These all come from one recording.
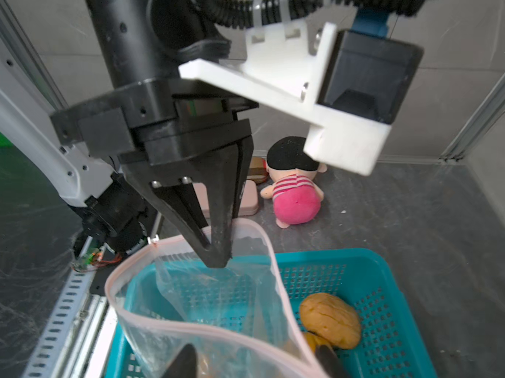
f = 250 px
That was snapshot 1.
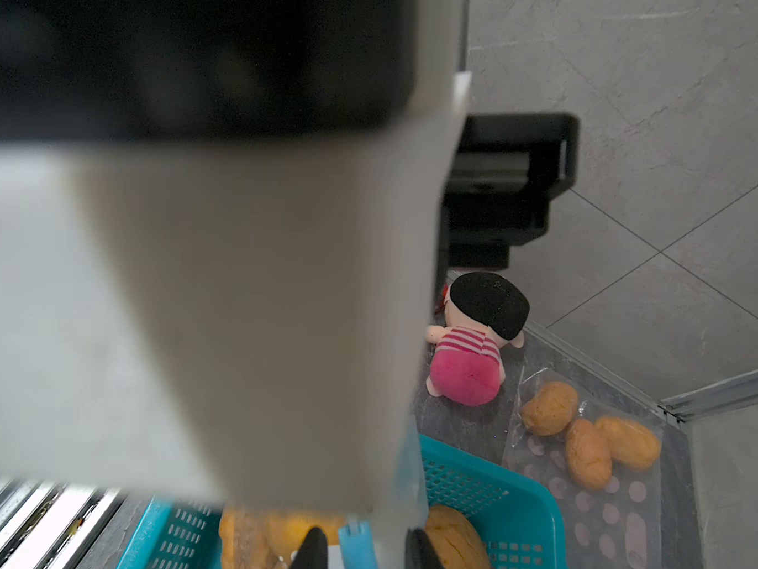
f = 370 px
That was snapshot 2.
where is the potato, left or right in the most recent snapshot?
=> right
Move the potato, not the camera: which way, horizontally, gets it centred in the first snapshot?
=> left
